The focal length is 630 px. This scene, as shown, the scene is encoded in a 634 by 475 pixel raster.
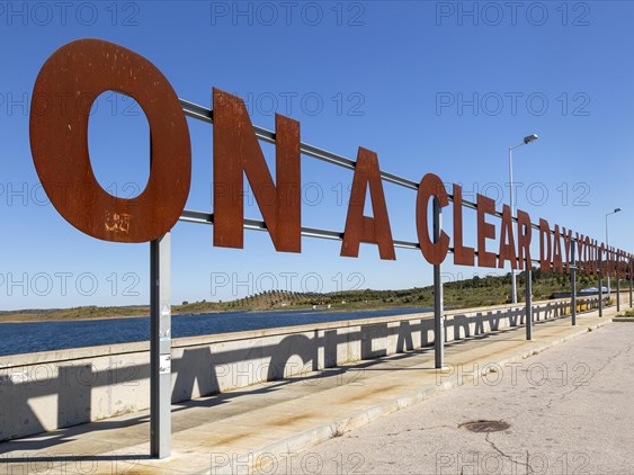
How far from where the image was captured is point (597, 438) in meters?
7.45

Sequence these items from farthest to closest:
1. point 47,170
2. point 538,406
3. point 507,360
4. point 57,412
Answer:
point 507,360, point 538,406, point 57,412, point 47,170

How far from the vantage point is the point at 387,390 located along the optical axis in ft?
34.2

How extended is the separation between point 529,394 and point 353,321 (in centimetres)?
562

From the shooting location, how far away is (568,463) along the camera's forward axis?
639 centimetres

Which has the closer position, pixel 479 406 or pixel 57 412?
pixel 57 412

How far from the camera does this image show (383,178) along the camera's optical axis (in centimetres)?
1267

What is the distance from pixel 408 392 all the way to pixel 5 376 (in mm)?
5890

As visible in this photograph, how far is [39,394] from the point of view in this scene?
7689 mm

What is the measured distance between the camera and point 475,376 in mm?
12457

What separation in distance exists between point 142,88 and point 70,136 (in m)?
1.10

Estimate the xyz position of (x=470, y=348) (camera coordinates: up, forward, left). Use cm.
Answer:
(-316, 1788, -436)

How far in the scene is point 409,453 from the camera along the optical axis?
6.85m

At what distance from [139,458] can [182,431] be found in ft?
4.23

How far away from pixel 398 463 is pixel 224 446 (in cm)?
185

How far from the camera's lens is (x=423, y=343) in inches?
740

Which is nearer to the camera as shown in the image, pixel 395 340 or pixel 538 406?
pixel 538 406

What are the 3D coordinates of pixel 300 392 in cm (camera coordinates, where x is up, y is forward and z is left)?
(-258, 1047, 28)

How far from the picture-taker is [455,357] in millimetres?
15448

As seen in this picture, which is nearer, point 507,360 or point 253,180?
point 253,180

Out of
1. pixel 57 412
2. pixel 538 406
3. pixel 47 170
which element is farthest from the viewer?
pixel 538 406

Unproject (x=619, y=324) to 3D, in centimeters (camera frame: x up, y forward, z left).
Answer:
(-416, 2986, -1444)

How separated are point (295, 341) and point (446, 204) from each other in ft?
16.4
